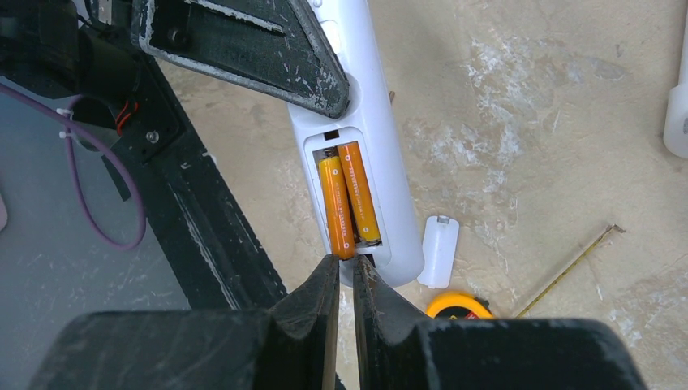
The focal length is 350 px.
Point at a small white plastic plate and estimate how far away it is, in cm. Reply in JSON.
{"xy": [440, 237], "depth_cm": 29.5}
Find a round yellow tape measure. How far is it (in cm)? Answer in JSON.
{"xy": [454, 305], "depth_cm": 27.9}
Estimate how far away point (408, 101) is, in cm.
31.3
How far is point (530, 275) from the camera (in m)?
0.28
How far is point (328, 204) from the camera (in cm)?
14.7
